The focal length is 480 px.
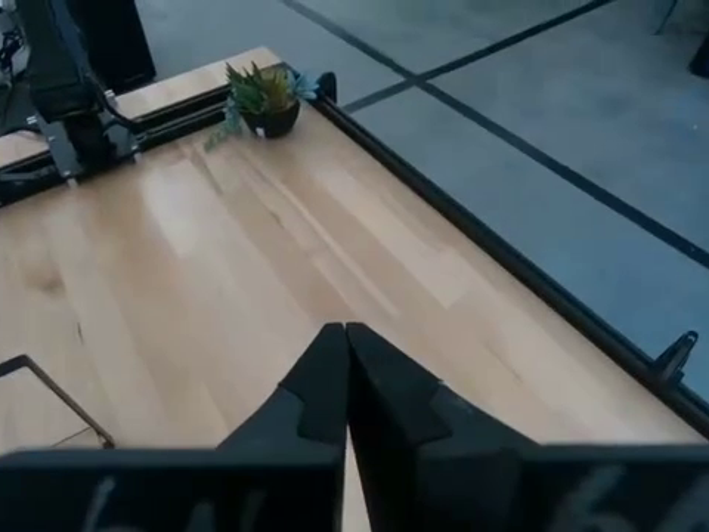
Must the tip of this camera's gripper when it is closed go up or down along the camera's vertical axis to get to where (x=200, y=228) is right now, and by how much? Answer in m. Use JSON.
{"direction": "up", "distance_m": 0.071}

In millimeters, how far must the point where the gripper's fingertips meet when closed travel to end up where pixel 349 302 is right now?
476

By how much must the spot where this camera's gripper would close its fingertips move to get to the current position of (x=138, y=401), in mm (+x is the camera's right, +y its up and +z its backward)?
(-233, -128, -388)

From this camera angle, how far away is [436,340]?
553mm

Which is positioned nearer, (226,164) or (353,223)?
(353,223)

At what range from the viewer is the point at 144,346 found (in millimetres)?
541

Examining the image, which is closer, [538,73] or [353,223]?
[353,223]

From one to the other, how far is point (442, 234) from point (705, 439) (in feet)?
1.130

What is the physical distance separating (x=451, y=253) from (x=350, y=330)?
549mm

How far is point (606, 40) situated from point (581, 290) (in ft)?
6.010

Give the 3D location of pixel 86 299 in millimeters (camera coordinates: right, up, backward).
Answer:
(-340, -42, -580)

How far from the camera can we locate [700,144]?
2177 mm

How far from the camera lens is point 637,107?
2354mm

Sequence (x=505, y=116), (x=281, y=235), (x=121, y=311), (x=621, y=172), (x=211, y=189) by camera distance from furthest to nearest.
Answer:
(x=505, y=116), (x=621, y=172), (x=211, y=189), (x=281, y=235), (x=121, y=311)

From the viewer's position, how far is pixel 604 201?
195.0 centimetres

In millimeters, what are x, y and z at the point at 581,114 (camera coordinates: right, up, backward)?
(1047, 703, -2327)

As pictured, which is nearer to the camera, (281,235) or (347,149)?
(281,235)

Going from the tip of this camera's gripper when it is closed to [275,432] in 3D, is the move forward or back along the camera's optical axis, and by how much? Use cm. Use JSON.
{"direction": "back", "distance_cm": 4.9}

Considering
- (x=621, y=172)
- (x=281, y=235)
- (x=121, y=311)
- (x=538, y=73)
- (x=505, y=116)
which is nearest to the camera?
(x=121, y=311)

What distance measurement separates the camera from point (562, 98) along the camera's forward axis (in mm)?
2411

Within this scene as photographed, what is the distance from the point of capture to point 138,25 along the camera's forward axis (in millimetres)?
2148

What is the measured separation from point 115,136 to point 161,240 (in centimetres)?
21.9

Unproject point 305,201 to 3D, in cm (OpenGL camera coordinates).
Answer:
(-7.3, 9.3, -69.5)

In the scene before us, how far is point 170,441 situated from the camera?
473 millimetres

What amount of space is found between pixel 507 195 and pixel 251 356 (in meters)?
1.655

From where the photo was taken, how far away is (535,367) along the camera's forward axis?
534mm

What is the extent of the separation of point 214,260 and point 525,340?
390 mm
